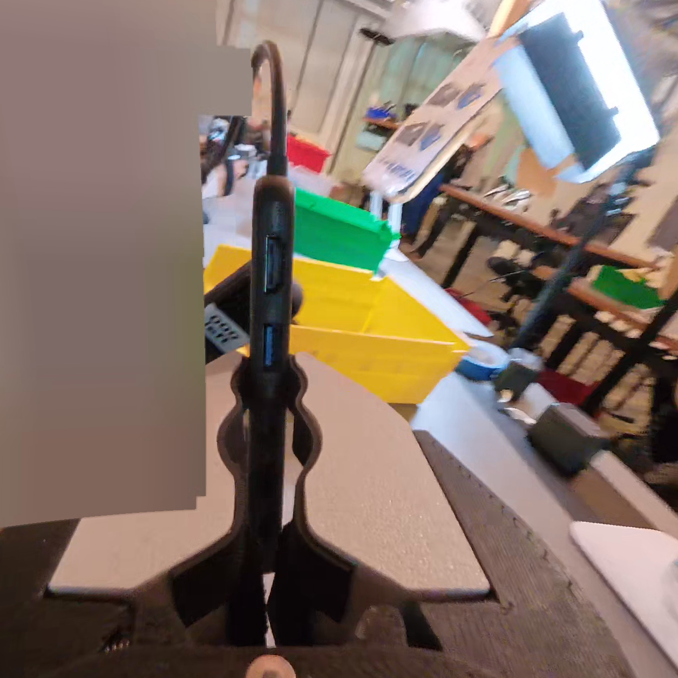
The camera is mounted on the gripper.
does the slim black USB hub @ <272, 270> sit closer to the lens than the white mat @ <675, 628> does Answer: Yes.
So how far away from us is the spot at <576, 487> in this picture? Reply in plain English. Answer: The spot at <576, 487> has a depth from the camera of 57.3 cm.
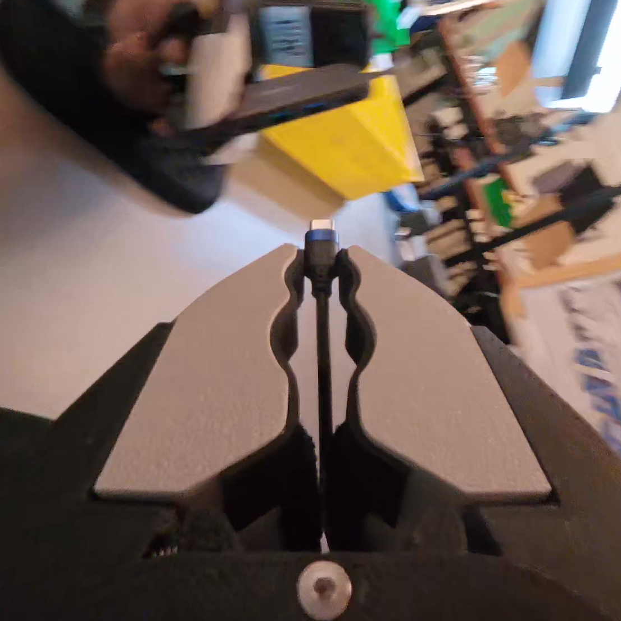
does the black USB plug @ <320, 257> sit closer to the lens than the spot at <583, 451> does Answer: No.
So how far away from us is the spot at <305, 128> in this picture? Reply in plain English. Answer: The spot at <305, 128> has a depth from the camera of 49.3 cm.
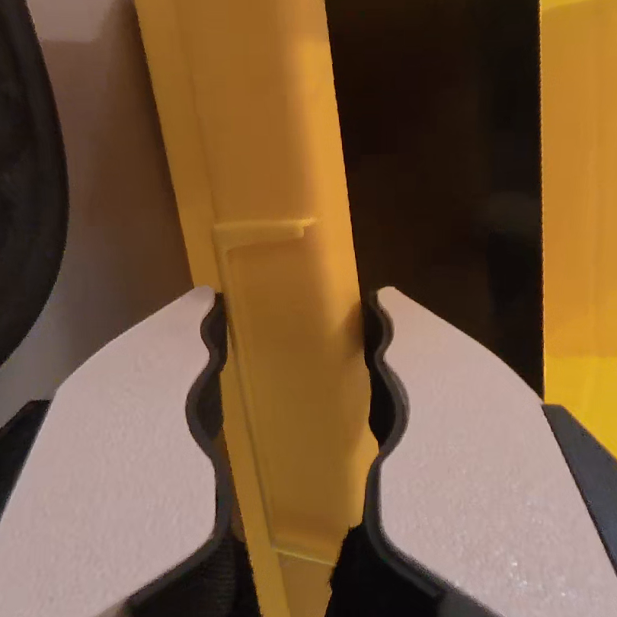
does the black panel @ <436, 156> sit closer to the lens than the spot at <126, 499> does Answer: No.
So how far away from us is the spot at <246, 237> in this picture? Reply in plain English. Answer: The spot at <246, 237> has a depth from the camera of 12.2 cm.
